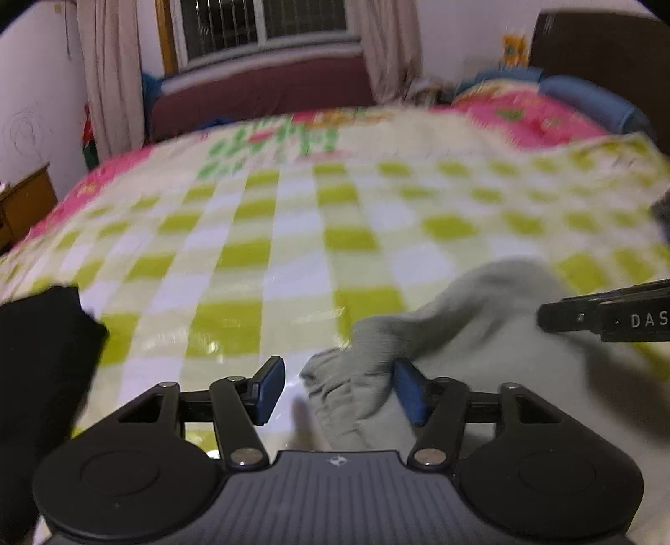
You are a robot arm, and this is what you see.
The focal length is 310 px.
Roughly how much farther back than pixel 219,336 is pixel 191,110 (centimeters)? Number only. 147.6
Which is at a greater distance from the camera, pixel 339,286 or pixel 199,437? pixel 339,286
I'm wondering how far pixel 219,231 is from pixel 219,336. (Unit: centimeters) Number only. 18.2
Please verify whether the lens is less than 70 cm from pixel 219,231. yes
Along the viewing direction, how far away is pixel 198,368 (centimeters)? Number only. 19.2
What's the z-distance of pixel 282,222 from the camera (centimeters)? Number only. 35.6
What's the as-the-crow-flies distance from pixel 199,437 to pixel 339,286 (centimeters)? Number only. 15.7
Pixel 282,222 from pixel 198,368, distance (centimeters)? Number only. 21.2
